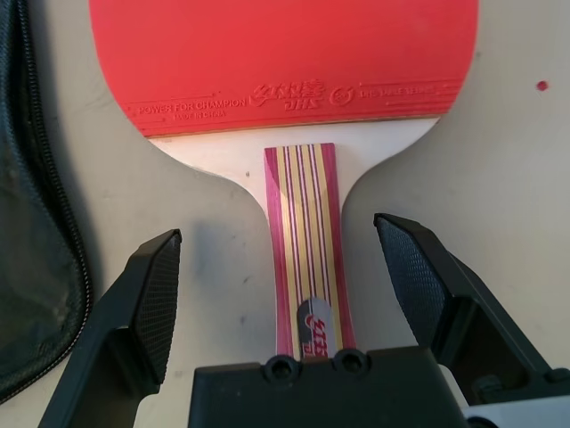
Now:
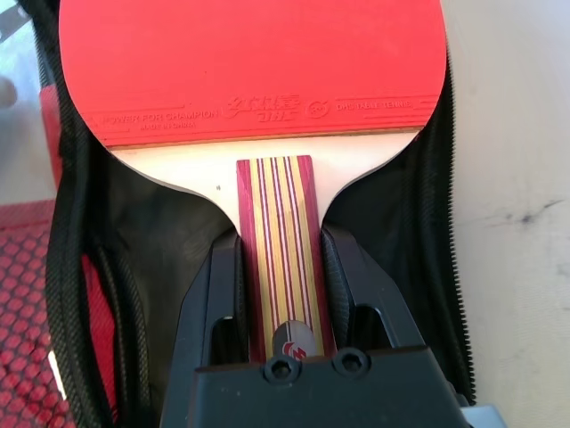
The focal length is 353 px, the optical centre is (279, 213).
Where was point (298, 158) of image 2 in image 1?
moved
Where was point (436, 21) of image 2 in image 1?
out of view
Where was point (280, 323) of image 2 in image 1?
moved
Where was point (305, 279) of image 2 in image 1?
moved
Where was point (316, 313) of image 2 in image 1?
moved
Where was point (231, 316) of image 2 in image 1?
on the gripper
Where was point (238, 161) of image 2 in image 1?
moved
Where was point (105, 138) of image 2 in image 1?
moved
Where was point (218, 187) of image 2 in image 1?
moved
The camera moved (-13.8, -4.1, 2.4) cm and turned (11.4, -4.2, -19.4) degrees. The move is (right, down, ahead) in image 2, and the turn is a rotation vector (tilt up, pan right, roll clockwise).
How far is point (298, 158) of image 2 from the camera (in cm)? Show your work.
In image 1: it moved, so can't triangulate
Estimated depth ≈ 12.7 cm
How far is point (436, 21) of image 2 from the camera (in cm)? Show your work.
In image 1: out of view, so can't triangulate
Estimated depth ≈ 13.6 cm
